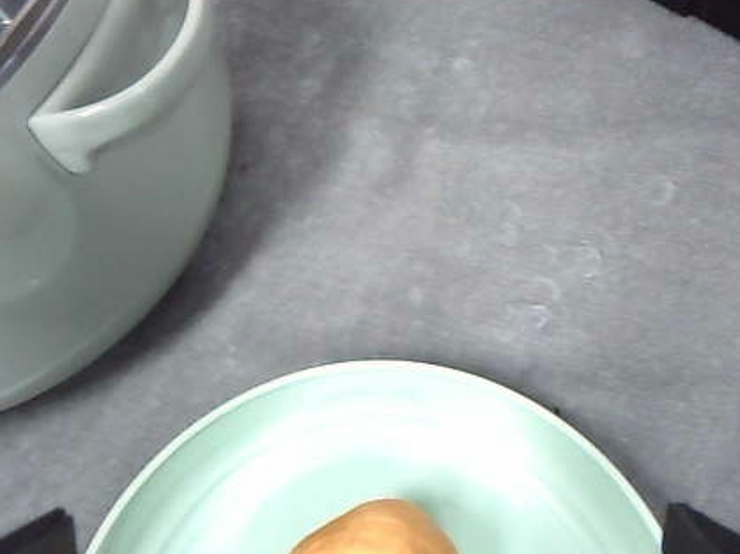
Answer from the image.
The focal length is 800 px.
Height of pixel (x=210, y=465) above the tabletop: 1.8 cm
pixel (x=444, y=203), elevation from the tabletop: 0.0 cm
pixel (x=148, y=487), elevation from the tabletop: 2.7 cm
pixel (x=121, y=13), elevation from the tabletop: 11.7 cm
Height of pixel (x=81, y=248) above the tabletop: 7.4 cm
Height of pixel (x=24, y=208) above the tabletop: 10.1 cm
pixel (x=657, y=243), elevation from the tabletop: 0.0 cm
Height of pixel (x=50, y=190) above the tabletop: 10.0 cm
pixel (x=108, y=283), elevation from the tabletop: 5.2 cm
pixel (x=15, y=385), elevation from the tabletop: 3.8 cm
